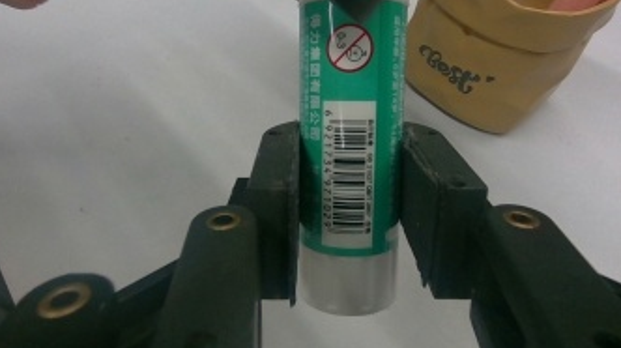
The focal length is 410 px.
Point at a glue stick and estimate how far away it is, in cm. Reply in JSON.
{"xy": [350, 51], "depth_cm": 8.2}
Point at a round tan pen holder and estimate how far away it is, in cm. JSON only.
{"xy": [494, 47], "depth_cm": 16.5}
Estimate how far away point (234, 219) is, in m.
0.069
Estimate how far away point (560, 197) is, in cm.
18.4
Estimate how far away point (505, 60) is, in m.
0.167
